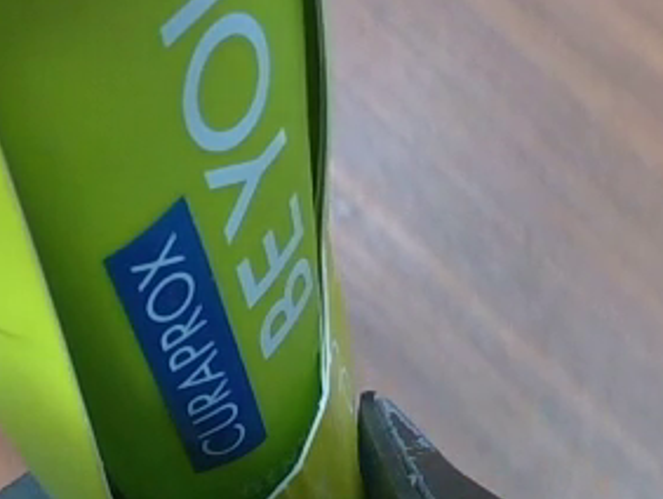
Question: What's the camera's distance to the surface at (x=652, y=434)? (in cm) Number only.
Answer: 24.6

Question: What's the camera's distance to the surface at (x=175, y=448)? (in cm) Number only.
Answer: 8.3

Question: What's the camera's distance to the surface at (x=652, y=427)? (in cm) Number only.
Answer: 24.6

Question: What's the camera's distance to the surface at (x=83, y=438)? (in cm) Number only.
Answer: 7.1

